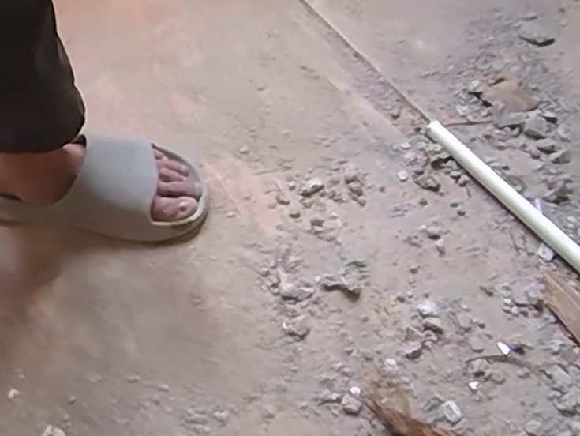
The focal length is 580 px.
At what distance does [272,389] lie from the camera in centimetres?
57.1

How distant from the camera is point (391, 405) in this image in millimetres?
563

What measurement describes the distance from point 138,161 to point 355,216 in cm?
24.9

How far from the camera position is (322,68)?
789mm

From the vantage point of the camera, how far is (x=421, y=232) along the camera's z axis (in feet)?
2.189

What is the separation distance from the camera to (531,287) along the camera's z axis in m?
0.642

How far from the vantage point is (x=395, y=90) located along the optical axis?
0.771m

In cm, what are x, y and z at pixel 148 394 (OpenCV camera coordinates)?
(-13.1, 15.6, 55.7)

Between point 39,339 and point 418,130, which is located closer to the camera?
point 39,339

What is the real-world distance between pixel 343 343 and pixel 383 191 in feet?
0.612

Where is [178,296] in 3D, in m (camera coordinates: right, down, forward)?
(-0.116, 0.076, 0.609)

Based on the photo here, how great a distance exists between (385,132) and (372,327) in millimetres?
251

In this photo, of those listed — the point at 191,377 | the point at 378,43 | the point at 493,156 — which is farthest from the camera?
the point at 378,43

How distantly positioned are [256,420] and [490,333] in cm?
24.0

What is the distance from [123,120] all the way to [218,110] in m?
0.124

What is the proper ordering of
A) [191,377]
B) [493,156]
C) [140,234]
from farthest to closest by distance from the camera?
[493,156] → [140,234] → [191,377]

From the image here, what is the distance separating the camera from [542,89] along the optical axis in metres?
0.793

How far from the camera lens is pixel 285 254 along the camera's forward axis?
638 millimetres

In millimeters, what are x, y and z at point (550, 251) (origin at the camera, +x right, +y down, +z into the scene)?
(270, 28, 662)

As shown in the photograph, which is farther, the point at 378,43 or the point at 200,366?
the point at 378,43

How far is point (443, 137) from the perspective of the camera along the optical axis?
0.717 m

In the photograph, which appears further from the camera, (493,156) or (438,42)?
(438,42)

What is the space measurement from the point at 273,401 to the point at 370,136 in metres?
0.335
